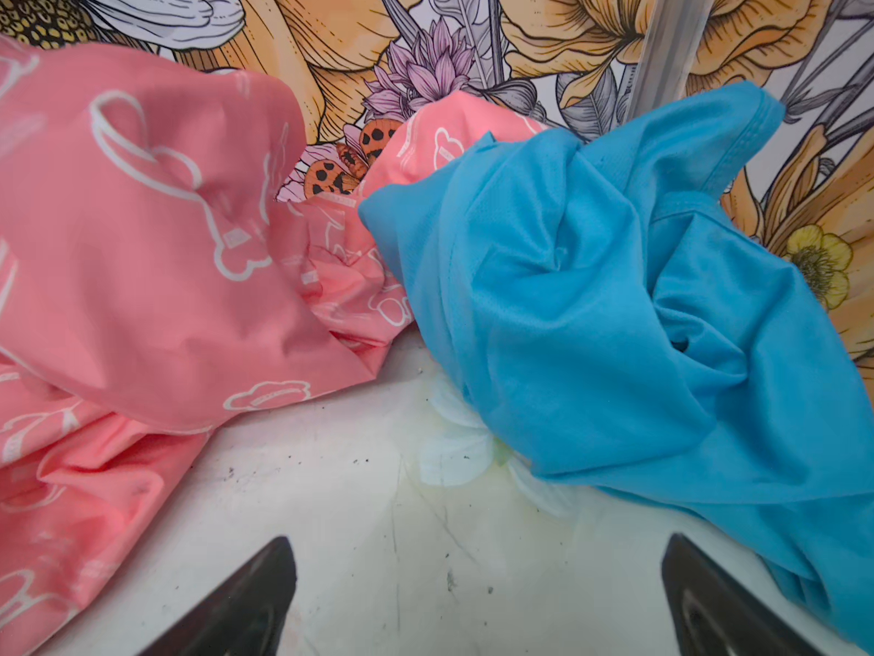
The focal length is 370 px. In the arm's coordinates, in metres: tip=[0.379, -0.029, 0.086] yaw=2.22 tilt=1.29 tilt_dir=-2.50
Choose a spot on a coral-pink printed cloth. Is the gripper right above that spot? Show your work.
Coral-pink printed cloth: at (167, 301)
Where the gripper would land: (468, 635)
Error right in the image: about -0.093 m
Error up in the image: about 0.057 m
Image right, in the arm's axes = (cos(yaw), sin(yaw)) = (cos(2.22), sin(2.22)) = (-0.605, 0.797)
Image up, in the arm's axes = (-sin(yaw), cos(yaw)) = (-0.797, -0.605)
Move = error right * image right + error up * image up = -0.093 * (-0.605, 0.797) + 0.057 * (-0.797, -0.605) = (0.011, -0.109) m
Target = tip + move = (0.379, -0.029) + (0.011, -0.109) = (0.390, -0.138) m
Distance to move = sqrt(0.011^2 + (-0.109)^2) = 0.110 m
Lined up (within 0.02 m)? 0.110 >= 0.02, so no
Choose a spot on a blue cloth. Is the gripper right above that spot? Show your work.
Blue cloth: at (637, 345)
Where the gripper would land: (468, 635)
Error right in the image: about 0.059 m
Error up in the image: about 0.062 m
Image right, in the arm's axes = (cos(yaw), sin(yaw)) = (cos(2.22), sin(2.22)) = (-0.605, 0.797)
Image up, in the arm's axes = (-sin(yaw), cos(yaw)) = (-0.797, -0.605)
Move = error right * image right + error up * image up = 0.059 * (-0.605, 0.797) + 0.062 * (-0.797, -0.605) = (-0.085, 0.010) m
Target = tip + move = (0.379, -0.029) + (-0.085, 0.010) = (0.294, -0.019) m
Distance to move = sqrt((-0.085)^2 + 0.010^2) = 0.086 m
Lined up (within 0.02 m)? 0.086 >= 0.02, so no
